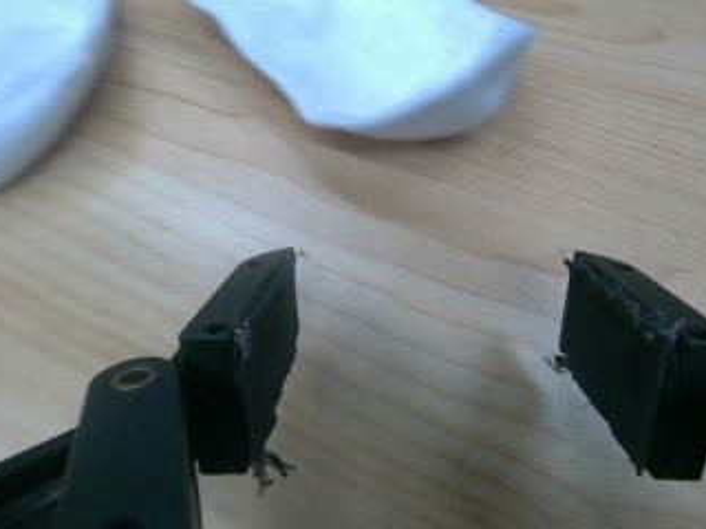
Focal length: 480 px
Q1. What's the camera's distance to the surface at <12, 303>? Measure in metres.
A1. Approximately 0.134 metres.

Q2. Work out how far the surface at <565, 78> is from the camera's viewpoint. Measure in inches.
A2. I'd estimate 6.3 inches.

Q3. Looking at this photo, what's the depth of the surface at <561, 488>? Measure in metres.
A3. The surface at <561, 488> sits about 0.111 metres away.

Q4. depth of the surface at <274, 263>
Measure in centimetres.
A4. Roughly 9.2 centimetres from the viewpoint.

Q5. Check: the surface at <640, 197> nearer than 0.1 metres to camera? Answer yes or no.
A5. No.

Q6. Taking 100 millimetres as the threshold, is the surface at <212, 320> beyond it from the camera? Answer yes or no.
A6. No.

